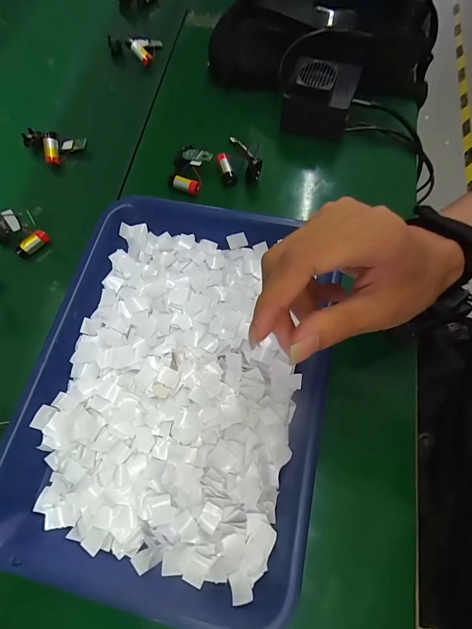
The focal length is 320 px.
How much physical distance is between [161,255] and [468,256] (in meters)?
0.27

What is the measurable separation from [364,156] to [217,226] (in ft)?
0.73

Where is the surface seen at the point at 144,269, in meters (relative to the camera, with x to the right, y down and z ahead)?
(-0.094, -0.047, 0.328)

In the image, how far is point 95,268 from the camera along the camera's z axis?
32.2 centimetres

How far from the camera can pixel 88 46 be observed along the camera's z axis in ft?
1.52

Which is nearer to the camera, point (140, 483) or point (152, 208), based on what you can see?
point (140, 483)

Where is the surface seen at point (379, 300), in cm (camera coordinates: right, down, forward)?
(7.5, -0.7, 16.7)

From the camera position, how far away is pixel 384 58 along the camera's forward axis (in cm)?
39.1

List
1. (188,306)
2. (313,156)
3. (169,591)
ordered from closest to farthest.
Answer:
(169,591), (188,306), (313,156)

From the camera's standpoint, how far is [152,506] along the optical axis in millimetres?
250

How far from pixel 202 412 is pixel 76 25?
58.0cm

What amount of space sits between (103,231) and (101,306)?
0.08 m

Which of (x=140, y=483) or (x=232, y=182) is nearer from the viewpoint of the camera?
(x=140, y=483)

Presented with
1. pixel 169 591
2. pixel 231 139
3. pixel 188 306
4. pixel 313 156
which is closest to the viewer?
pixel 169 591

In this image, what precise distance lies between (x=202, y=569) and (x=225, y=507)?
0.04m

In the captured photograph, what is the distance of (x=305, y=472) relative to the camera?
0.842 feet

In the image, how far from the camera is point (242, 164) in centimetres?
38.0

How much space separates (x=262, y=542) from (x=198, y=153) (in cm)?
38.1

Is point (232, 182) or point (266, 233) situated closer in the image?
point (266, 233)

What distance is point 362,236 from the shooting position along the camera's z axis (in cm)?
14.6

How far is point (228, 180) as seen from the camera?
0.38 meters

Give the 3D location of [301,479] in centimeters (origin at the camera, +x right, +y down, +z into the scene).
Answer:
(5.2, 13.2, 25.3)

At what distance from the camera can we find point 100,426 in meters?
0.28
